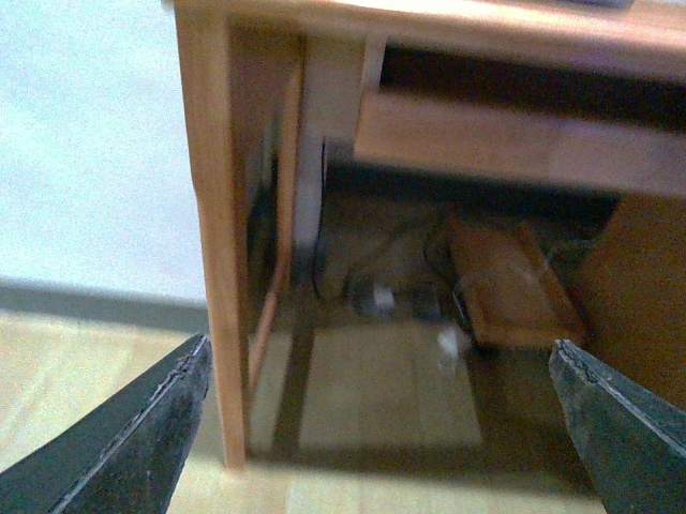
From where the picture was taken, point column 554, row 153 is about 0.31m away.
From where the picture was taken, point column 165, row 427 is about 0.08m away.
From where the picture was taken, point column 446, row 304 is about 1.10m away.
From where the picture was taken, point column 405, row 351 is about 0.97m away.
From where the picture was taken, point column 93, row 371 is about 0.82m away.
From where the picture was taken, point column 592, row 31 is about 0.27m away.
